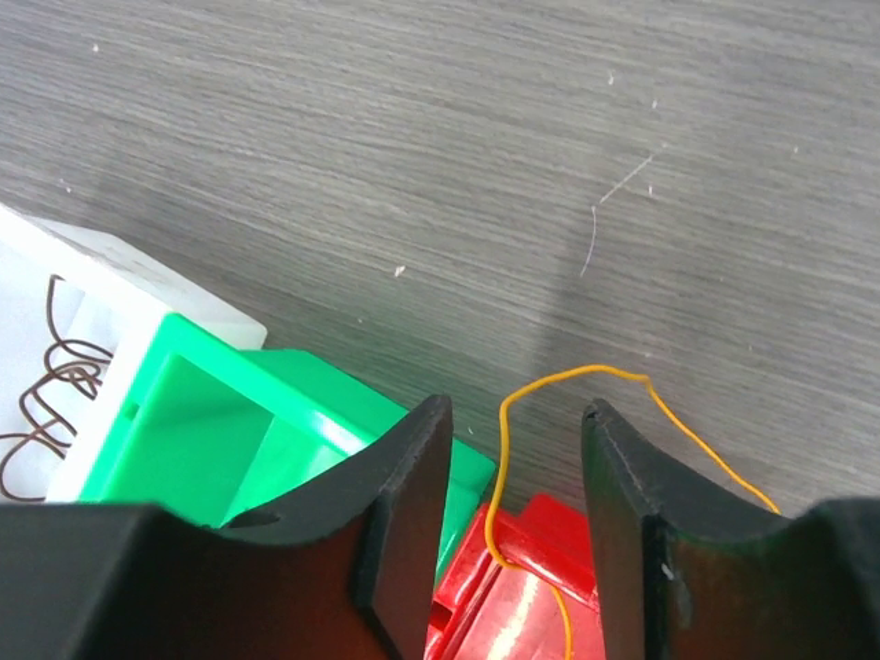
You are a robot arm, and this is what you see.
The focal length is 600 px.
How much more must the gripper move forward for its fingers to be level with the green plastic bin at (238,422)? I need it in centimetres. 4.8
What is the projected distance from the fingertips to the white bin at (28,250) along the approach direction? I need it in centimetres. 7.4
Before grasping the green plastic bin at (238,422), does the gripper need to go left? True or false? True
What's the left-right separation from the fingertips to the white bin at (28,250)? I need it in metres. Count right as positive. -0.170
